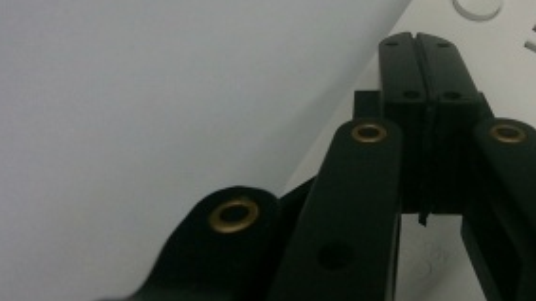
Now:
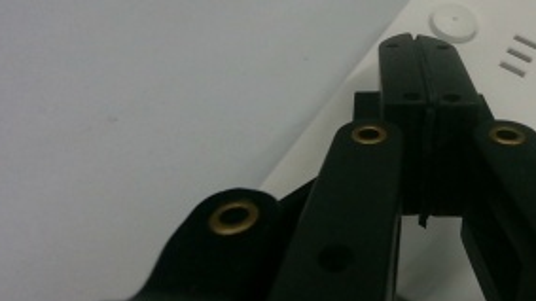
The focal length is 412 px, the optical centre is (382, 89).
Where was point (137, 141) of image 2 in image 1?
out of view
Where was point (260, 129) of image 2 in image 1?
out of view
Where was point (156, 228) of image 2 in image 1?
[344, 10]
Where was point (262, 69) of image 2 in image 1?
out of view
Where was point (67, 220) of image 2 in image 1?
[279, 6]
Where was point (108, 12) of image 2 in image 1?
out of view
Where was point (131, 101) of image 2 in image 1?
out of view
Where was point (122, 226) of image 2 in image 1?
[319, 9]
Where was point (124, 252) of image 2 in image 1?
[326, 25]
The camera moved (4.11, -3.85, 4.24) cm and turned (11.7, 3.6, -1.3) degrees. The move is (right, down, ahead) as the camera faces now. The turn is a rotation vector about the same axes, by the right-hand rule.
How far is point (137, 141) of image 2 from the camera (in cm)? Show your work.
Match in image 1: out of view, so can't triangulate
Estimated depth ≈ 13.3 cm
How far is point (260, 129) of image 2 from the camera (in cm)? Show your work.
Match in image 1: out of view, so can't triangulate
Estimated depth ≈ 13.9 cm
